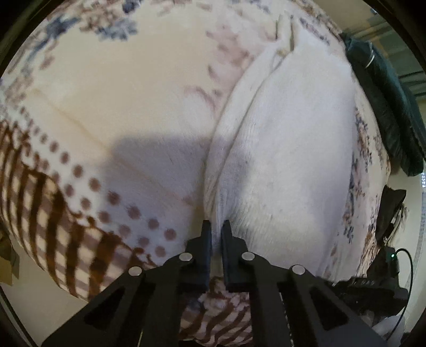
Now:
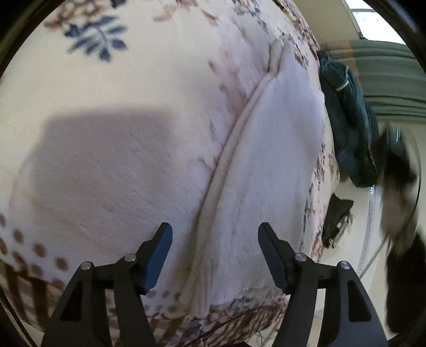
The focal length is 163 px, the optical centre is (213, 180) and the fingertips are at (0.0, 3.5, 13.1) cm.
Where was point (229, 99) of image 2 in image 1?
[229, 54]
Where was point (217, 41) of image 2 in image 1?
[213, 19]
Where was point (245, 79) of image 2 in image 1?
[247, 42]
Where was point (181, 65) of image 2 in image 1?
[179, 35]
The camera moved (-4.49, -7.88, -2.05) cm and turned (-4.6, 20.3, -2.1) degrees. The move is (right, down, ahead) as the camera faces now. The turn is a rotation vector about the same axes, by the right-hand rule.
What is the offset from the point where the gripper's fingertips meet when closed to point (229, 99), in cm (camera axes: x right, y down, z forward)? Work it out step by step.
In image 1: (229, 54)
Lens distortion: too large to triangulate
Estimated depth ≈ 16.1 cm
Right of the camera ≈ 1.7 cm
Down from the camera ≈ -8.8 cm
Offset = (right, down, depth) - fingertips = (1.7, -8.8, 16.1) - (0.0, 3.5, 13.1) = (1.7, -12.3, 3.0) cm
Is that point where the fingertips would close? no
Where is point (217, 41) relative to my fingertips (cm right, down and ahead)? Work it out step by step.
In image 1: (213, 19)
Lens distortion: too large to triangulate
Estimated depth ≈ 14.3 cm
Right of the camera ≈ 0.5 cm
Down from the camera ≈ -16.8 cm
Offset = (right, down, depth) - fingertips = (0.5, -16.8, 14.3) - (0.0, 3.5, 13.1) = (0.5, -20.3, 1.2) cm
Is that point where the fingertips would close? no
